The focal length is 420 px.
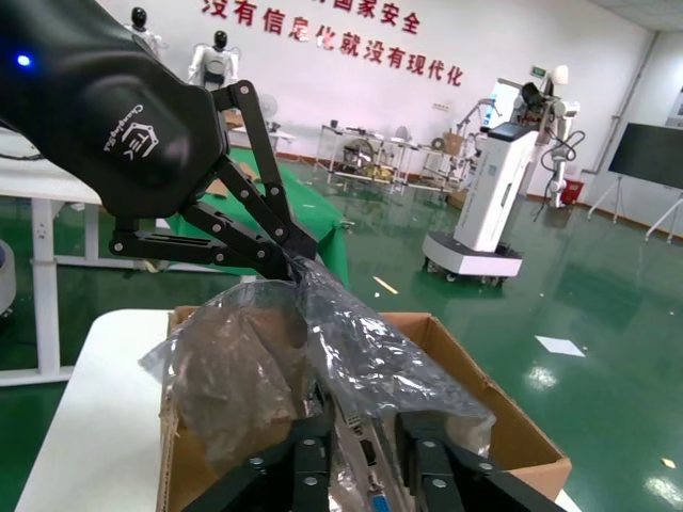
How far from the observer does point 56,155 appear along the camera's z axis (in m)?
0.197

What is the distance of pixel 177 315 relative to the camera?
420 millimetres

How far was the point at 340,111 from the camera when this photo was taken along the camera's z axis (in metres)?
5.945

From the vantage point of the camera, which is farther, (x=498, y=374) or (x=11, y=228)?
(x=11, y=228)

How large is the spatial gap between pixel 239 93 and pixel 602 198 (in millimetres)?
7557

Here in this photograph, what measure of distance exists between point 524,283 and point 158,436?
3422 mm

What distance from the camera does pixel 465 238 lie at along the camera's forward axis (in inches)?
122.92

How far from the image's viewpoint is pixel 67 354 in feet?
5.280

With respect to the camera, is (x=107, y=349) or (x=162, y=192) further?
(x=107, y=349)

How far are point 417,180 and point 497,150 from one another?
3495 mm

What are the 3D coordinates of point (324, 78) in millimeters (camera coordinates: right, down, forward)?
(-259, -2490, 5751)

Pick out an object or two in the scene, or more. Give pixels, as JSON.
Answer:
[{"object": "graphics card", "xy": [356, 447]}]

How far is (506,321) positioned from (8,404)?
2.518m

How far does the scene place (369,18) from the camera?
560.8 centimetres

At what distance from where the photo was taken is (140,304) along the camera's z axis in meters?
2.052

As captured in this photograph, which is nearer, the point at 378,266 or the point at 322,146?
the point at 378,266

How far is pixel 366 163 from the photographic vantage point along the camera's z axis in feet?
19.309

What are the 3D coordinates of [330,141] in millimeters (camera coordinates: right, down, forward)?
(-195, -1703, 6064)
